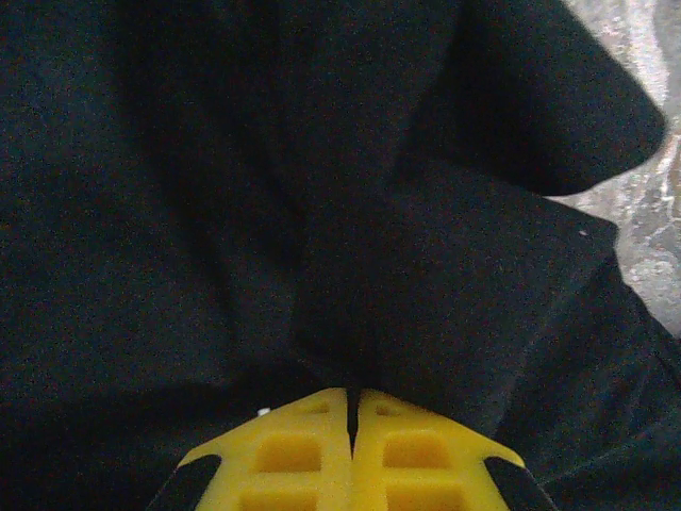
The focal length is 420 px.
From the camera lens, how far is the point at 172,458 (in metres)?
0.132

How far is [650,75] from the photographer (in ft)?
0.459

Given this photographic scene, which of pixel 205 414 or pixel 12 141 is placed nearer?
pixel 12 141

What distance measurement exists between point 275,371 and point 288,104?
0.269ft

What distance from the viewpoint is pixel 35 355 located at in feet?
0.376

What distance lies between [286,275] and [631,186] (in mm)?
130

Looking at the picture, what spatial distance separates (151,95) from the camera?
0.110m

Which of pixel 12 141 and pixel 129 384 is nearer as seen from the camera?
pixel 12 141

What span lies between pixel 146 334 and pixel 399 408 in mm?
81

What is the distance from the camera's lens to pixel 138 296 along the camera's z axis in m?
0.119

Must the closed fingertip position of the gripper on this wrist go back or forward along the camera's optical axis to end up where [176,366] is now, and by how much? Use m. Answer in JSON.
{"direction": "forward", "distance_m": 0.031}

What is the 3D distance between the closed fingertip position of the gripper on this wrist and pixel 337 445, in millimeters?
28

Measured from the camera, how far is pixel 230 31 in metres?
0.109

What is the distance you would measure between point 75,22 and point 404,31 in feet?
0.265

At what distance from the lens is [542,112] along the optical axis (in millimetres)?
117

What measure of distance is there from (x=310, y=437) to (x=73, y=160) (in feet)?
0.302

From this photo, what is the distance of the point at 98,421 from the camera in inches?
4.91

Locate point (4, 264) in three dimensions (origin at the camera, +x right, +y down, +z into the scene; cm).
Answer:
(-9.0, 0.2, 10.9)

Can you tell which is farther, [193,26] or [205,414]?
[205,414]

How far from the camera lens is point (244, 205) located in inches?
4.83

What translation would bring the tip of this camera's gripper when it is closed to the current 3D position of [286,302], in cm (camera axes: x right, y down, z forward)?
(-2.0, -2.0, 3.8)

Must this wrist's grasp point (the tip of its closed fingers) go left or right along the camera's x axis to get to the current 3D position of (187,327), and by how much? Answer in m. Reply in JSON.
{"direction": "left", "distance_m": 0.048}

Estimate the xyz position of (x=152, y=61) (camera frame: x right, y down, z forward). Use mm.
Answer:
(-50, -51, 108)

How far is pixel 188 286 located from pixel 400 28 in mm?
92

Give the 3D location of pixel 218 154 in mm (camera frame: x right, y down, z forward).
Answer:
(-36, -29, 118)
